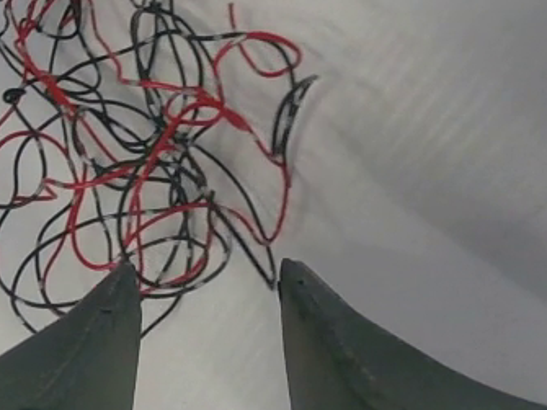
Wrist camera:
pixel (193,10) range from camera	20.5 centimetres
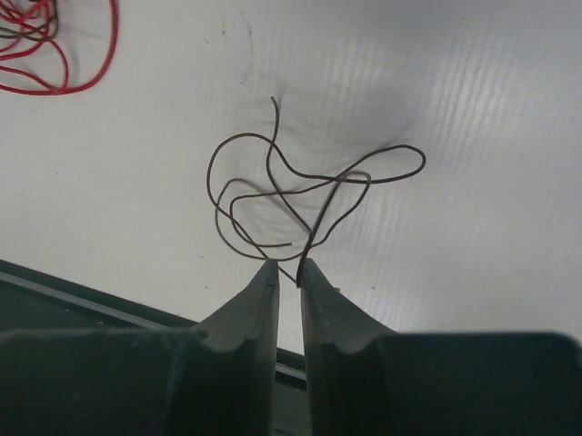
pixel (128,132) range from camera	25.4 centimetres
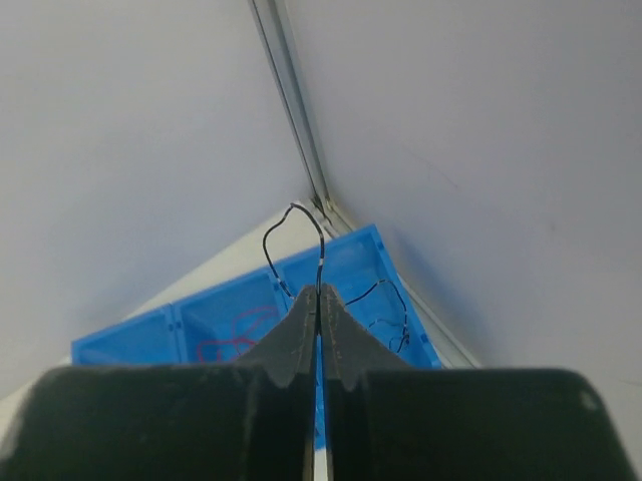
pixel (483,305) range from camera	44.8 centimetres
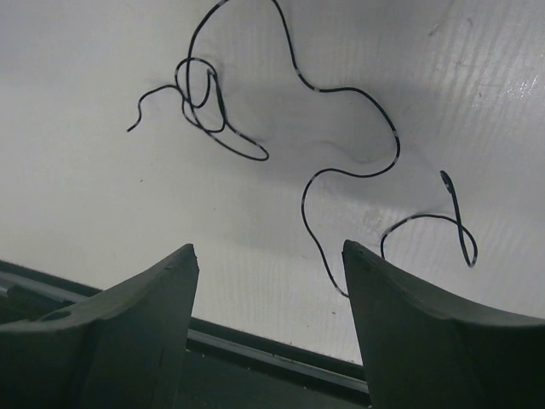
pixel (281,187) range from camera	18.9 centimetres
